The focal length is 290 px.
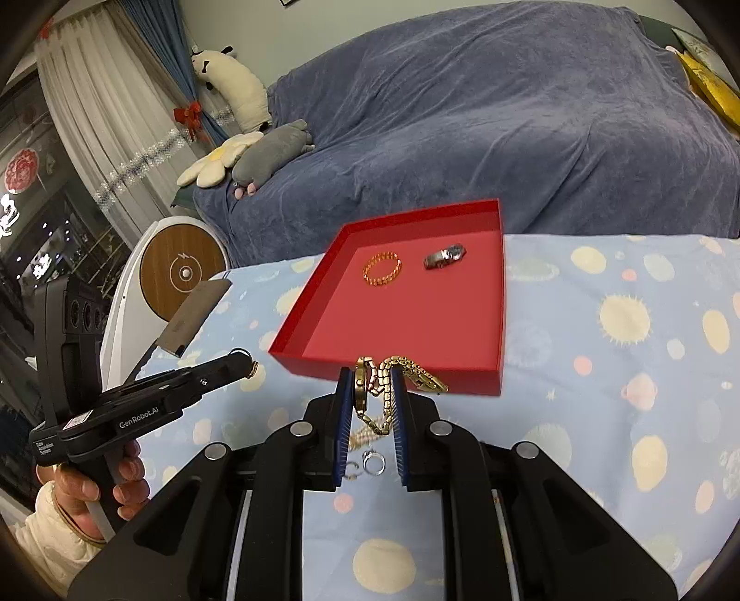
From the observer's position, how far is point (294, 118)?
1.276m

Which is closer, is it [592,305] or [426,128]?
[592,305]

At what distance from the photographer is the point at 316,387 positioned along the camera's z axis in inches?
11.90

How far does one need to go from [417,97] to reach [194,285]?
120.9 centimetres

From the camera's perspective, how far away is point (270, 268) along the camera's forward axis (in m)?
0.553

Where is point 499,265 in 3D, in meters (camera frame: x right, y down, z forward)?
(0.153, -0.041, 0.310)

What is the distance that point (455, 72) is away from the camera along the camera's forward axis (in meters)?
0.775

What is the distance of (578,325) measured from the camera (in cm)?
22.1

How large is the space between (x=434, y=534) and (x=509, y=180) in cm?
74.1

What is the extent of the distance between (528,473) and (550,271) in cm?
29.0

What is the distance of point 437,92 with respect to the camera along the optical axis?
0.835 metres

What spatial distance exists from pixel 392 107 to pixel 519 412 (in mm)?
1143

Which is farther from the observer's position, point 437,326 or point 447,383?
point 437,326

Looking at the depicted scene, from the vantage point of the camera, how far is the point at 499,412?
20.6 centimetres

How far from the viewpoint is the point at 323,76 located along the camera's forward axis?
3.640 ft

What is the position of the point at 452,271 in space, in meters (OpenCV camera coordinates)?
(0.101, -0.035, 0.339)

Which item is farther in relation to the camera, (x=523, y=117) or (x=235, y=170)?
(x=235, y=170)

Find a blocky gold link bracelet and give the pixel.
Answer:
(388, 384)
